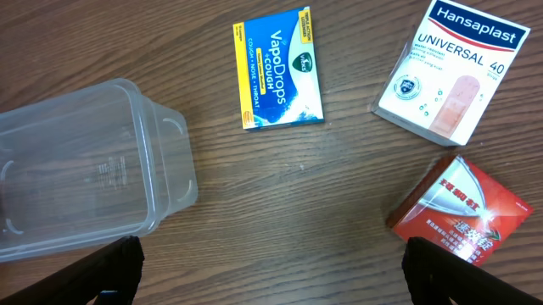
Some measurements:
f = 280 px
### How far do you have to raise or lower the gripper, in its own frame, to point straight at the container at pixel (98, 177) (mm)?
down by 102

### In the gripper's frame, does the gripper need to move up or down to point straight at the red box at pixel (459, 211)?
down

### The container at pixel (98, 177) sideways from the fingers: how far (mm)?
left by 216

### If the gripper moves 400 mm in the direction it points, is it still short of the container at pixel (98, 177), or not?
Nope.

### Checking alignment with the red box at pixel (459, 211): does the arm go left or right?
right

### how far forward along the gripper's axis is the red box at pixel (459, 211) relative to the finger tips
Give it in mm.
117

